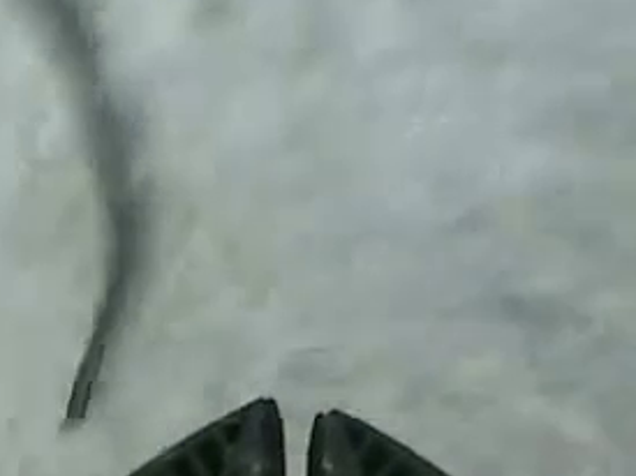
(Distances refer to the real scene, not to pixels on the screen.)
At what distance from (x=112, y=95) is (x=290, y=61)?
0.03 meters

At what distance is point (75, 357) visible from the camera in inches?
7.82

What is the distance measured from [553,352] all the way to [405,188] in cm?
3.9

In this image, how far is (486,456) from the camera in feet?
0.63

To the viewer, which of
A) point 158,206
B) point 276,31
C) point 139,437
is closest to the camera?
point 276,31

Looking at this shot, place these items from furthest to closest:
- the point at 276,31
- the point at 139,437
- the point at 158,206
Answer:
the point at 139,437 > the point at 158,206 > the point at 276,31

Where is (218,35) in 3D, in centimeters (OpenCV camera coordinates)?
(-1.5, -3.0, 15.8)

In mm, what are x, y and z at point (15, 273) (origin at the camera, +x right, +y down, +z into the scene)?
(-54, 7, 191)

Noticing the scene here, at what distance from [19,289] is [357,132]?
0.07 meters

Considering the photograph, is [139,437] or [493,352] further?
[139,437]

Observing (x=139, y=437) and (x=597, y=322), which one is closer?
(x=597, y=322)

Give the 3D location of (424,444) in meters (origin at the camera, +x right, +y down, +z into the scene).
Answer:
(0.020, 0.039, 0.192)

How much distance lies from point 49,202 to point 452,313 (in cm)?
7.1

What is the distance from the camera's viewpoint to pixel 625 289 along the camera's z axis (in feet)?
0.54

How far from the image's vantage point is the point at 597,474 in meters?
0.19

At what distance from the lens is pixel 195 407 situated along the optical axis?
19.9 centimetres

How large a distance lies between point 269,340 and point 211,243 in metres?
0.02

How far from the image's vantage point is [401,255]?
17.1 centimetres

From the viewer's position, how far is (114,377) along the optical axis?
0.653ft

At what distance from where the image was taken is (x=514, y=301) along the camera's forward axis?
17.2cm

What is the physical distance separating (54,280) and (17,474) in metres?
0.05

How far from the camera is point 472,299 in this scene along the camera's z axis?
173 mm

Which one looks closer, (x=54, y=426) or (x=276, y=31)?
(x=276, y=31)
